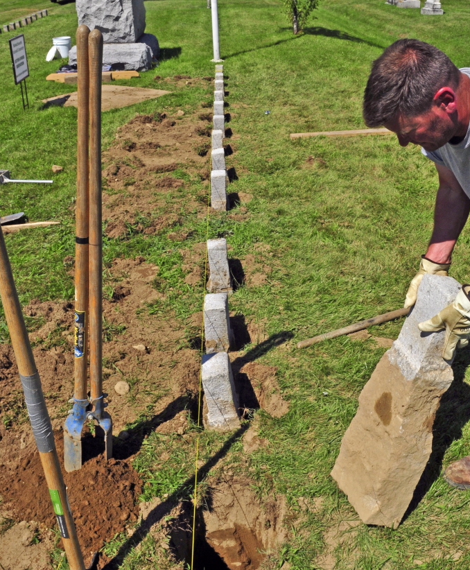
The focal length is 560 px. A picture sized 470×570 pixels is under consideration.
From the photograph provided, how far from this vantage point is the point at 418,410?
2793 mm

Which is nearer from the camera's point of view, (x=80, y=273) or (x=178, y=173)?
(x=80, y=273)

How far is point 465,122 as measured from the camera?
2.59m

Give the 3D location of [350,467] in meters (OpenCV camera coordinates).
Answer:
(0.66, 1.05, 3.23)

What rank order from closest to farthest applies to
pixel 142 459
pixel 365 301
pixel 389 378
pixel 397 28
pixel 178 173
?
pixel 389 378
pixel 142 459
pixel 365 301
pixel 178 173
pixel 397 28

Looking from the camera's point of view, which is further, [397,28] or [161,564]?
[397,28]

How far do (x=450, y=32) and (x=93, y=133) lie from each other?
1630cm

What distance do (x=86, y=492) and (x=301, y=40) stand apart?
48.7 ft

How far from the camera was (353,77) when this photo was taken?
12.1m

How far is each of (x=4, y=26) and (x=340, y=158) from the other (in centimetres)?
1638

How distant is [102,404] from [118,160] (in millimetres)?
5592

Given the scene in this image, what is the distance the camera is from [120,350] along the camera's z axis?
454 cm

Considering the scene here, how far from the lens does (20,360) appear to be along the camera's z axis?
2.15 metres

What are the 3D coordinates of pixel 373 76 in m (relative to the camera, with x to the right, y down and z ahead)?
(0.63, -0.95, 2.52)

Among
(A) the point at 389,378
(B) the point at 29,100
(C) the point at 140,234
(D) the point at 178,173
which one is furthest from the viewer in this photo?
(B) the point at 29,100

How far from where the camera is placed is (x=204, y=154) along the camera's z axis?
8.38 meters

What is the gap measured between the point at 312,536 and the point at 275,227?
12.2 feet

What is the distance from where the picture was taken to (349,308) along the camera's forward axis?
4.86 meters

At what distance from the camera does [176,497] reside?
10.8 ft

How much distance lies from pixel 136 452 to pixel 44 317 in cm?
185

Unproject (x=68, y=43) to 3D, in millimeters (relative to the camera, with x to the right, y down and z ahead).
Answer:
(-4154, -6053, 14183)

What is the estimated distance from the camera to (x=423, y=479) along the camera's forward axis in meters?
3.35

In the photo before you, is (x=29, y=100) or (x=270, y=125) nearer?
(x=270, y=125)
